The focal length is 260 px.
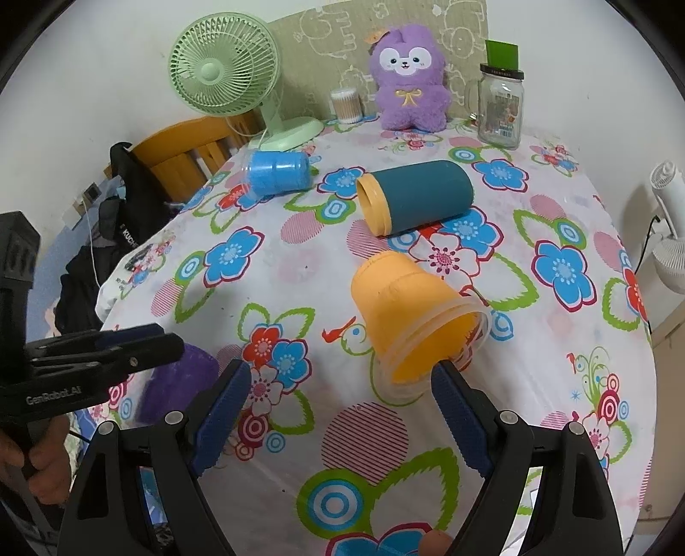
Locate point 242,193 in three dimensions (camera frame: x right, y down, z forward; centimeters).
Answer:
(-15.7, -16.0, 38.5)

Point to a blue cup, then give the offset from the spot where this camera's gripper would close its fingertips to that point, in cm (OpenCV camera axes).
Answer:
[278, 171], offset (-8.0, -19.2, 17.6)

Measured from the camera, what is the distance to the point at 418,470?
0.14 meters

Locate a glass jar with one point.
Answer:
(498, 109)

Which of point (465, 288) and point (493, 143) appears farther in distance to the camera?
point (493, 143)

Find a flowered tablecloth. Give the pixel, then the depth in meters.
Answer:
(299, 265), 0.262 meters

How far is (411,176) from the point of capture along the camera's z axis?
22.1 cm

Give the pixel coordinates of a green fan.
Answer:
[227, 68]

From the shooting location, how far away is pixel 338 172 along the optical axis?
13.83 inches

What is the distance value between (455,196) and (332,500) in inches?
10.69

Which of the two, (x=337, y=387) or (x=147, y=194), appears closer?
(x=337, y=387)

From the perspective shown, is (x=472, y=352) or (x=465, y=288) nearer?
(x=472, y=352)

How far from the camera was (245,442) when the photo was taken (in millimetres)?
171

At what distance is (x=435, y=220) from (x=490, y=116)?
9.99 inches

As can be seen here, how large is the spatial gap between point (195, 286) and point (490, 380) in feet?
1.03

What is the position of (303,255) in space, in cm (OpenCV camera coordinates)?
(-3.8, -3.8, 26.8)

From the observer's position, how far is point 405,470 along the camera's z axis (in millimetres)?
140

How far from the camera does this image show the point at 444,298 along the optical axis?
0.13 meters

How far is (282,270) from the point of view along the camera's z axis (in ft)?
0.86

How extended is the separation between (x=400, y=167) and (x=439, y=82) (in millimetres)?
280

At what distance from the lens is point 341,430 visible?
16.5 centimetres

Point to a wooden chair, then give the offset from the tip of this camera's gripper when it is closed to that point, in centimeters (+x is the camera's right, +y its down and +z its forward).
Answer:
(184, 149), offset (-49.8, -49.3, 51.2)

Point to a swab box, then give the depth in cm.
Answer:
[344, 104], 43.9 cm
